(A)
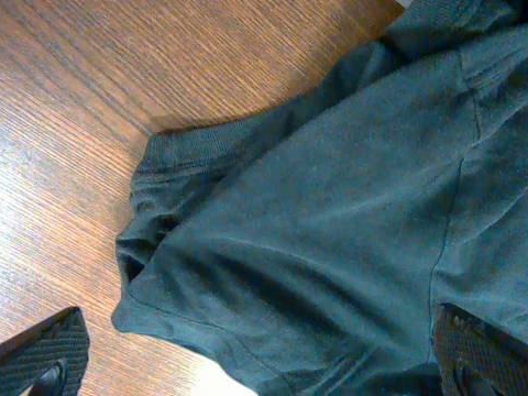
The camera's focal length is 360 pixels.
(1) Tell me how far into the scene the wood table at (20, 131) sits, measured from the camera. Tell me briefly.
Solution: The camera is 192mm from the wood table at (20, 131).
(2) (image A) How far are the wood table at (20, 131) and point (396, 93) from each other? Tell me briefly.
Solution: Straight line: 203mm.
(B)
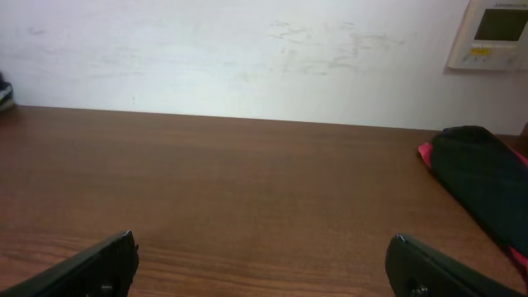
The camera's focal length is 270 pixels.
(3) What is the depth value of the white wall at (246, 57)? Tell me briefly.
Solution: The camera is 564mm from the white wall at (246, 57).
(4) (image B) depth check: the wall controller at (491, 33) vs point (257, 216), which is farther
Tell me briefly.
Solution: The wall controller at (491, 33), it's more distant.
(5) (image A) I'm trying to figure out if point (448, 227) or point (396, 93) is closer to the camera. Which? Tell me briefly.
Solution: Going with point (396, 93).
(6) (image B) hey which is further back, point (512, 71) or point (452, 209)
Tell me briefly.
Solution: It's point (512, 71).
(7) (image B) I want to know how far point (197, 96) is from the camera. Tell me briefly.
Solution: The camera is 616mm from point (197, 96).
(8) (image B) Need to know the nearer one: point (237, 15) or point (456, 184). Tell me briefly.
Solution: Looks like point (456, 184).
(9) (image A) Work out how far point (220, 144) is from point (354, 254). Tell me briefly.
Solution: Looks like 106mm.
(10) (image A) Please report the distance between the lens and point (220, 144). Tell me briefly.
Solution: Looks like 201mm.
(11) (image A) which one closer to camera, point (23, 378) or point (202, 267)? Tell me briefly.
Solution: Looks like point (23, 378).
